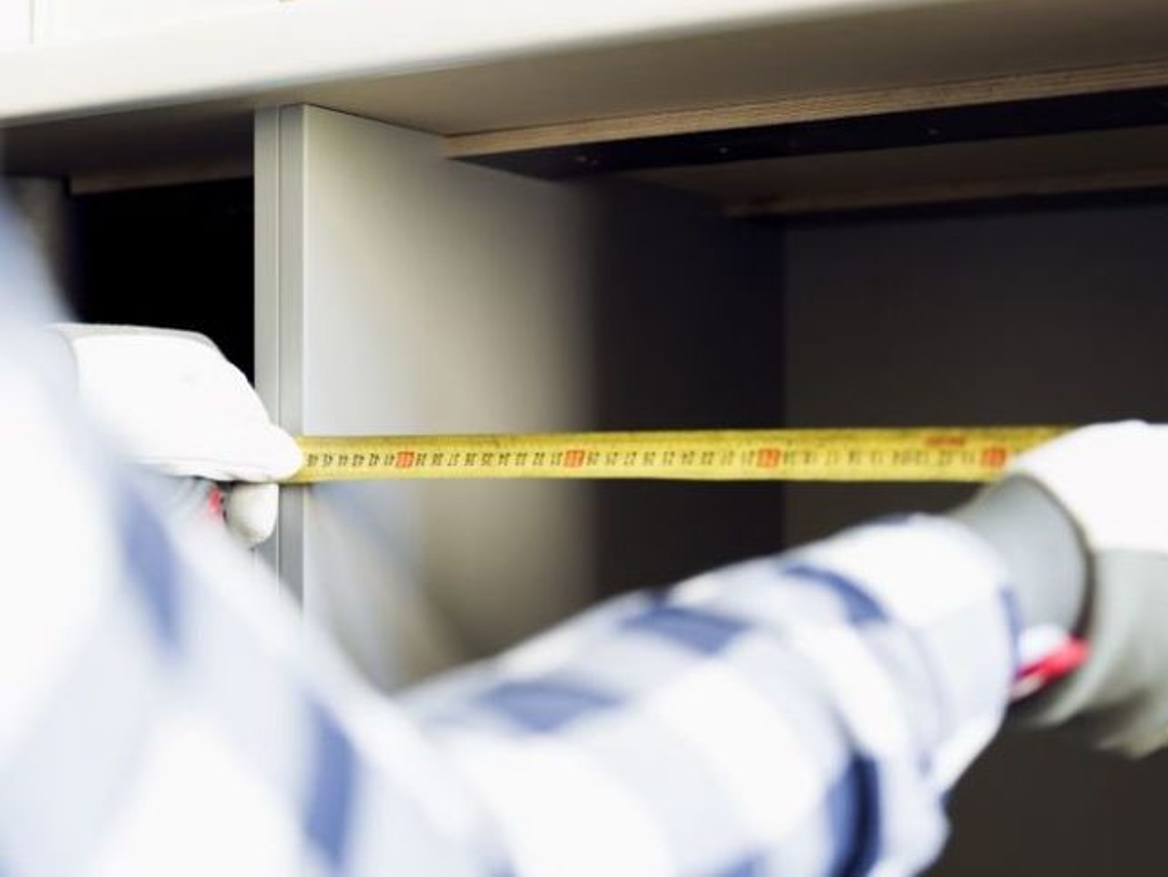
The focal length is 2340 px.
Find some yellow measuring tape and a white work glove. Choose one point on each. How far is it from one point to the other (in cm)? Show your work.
Yellow measuring tape: pixel (675, 453), depth ≈ 115.5 cm
White work glove: pixel (1147, 570), depth ≈ 89.1 cm
Difference across the image ≈ 18.4 cm
Depth difference = 115.5 - 89.1 = 26.4 cm
Straight-line distance = √(difference across the image² + depth difference²) = √(18.4² + 26.4²) = 32.2 cm
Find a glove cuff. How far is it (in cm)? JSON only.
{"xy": [1032, 548], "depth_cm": 88.4}
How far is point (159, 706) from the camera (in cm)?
66.4
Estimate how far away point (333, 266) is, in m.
1.243
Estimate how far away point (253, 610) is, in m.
0.682
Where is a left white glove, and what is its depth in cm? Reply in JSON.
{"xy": [186, 415], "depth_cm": 118.7}
